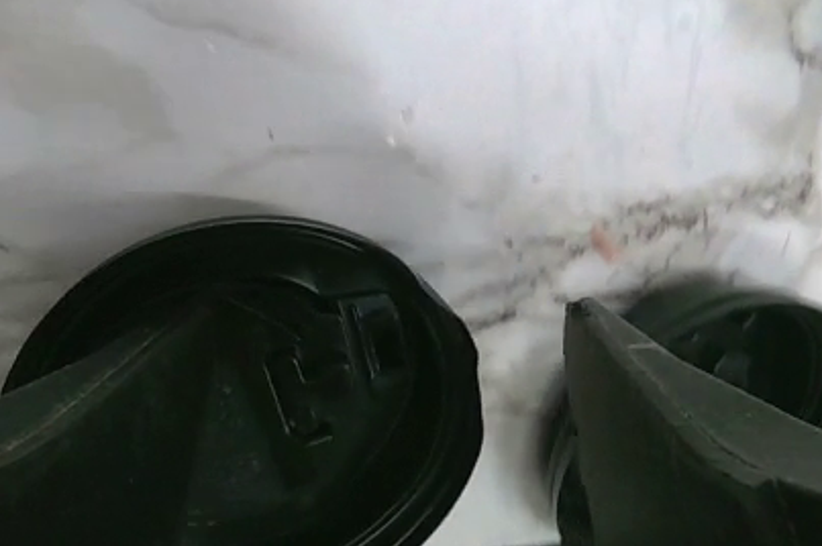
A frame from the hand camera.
The lateral offset of the black lid near (341,437) from the gripper fingertips is 1.0 centimetres left.
